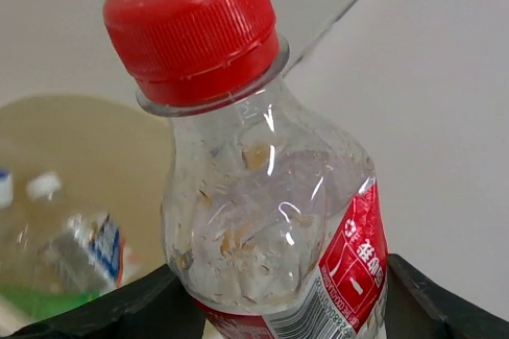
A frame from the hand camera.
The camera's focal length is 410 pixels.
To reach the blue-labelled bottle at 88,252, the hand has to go left.
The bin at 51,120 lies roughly 287 mm from the fingertips.
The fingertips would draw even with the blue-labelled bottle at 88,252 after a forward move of 127 mm.
